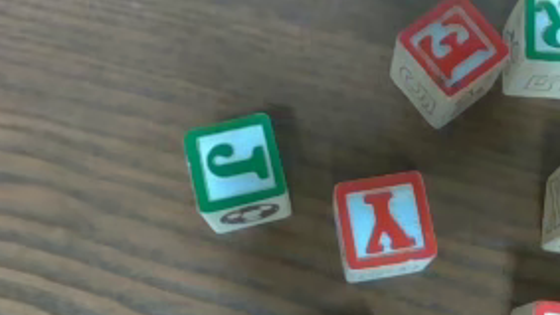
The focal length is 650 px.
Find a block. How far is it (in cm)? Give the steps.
Position in the image: (450, 56)
Edges: (405, 95), (488, 25)
Apparent size = sqrt((488 - 405)^2 + (95 - 25)^2) = 109 px
True size: about 3.8 cm
Distance from the camera = focal length * true size / apparent size = 650 * 3.8 / 109 = 22.7 cm
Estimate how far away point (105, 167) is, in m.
0.245
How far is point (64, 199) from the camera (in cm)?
24.3
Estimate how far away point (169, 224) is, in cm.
24.2
